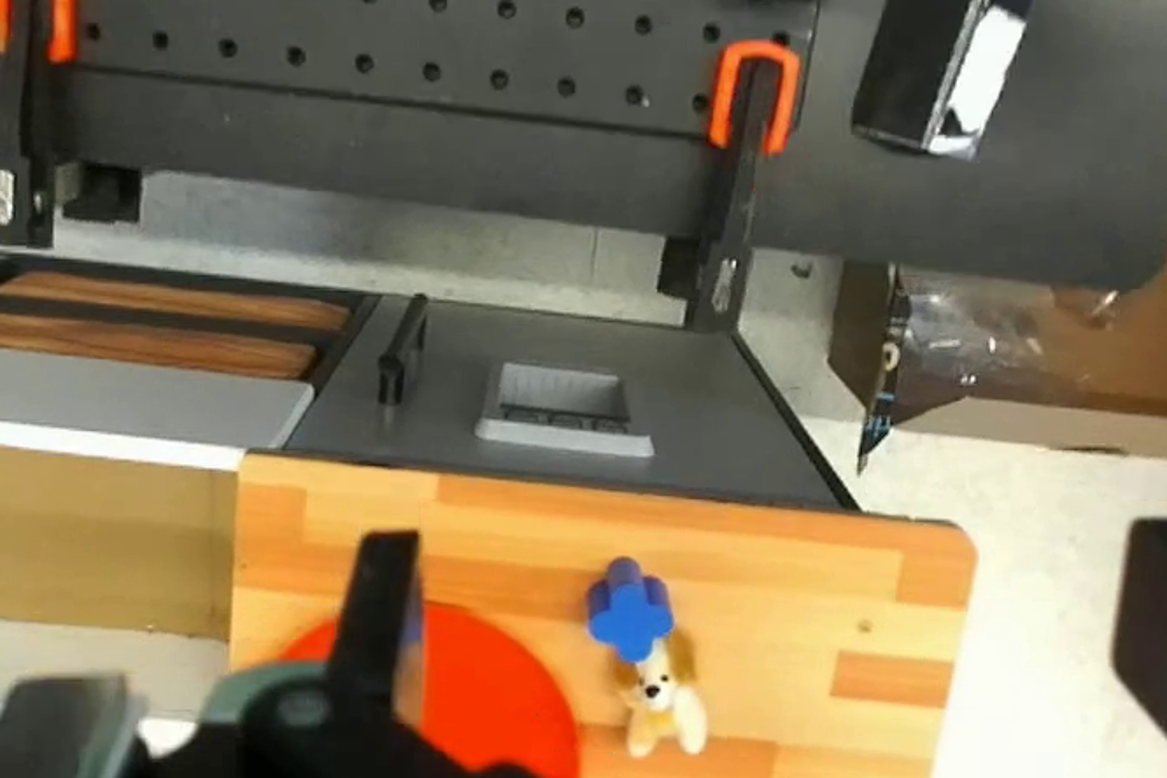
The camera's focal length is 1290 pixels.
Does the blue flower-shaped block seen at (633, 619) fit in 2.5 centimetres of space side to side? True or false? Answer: false
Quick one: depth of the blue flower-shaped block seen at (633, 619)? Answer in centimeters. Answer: approximately 65.3 centimetres
